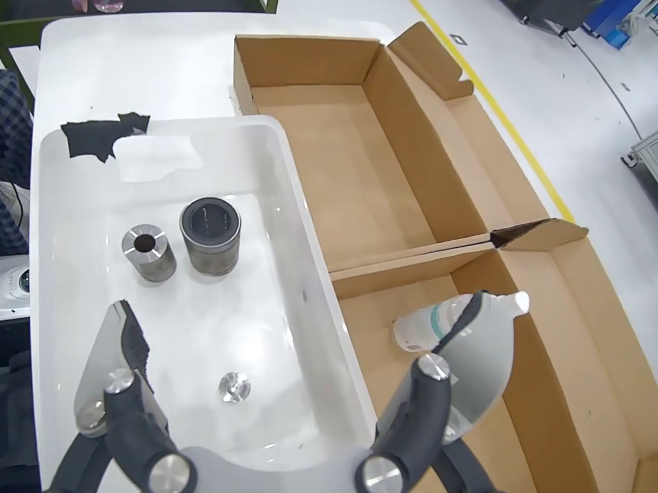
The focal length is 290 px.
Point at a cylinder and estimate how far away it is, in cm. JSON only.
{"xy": [210, 222], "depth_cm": 25.9}
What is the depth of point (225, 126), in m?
0.249
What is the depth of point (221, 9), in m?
0.747
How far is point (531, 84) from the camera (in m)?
1.835
